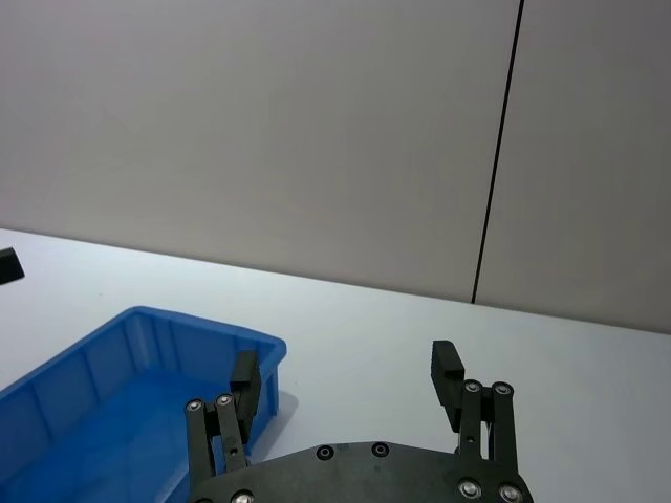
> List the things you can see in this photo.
There is a blue plastic bin, a black two-fingered gripper, a white table surface, a pale wall with a thin black line, and part of a small black object at the left edge.
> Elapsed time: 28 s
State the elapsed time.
The elapsed time is 28 seconds.
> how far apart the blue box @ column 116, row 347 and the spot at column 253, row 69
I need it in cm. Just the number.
37.8
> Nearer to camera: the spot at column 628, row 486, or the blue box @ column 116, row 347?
spot at column 628, row 486
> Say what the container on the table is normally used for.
It is normally used for holding or storing items.
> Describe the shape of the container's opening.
It looks rectangular with rounded corners.
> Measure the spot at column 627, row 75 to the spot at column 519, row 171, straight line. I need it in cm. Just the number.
13.3
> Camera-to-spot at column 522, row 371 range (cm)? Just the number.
43.9
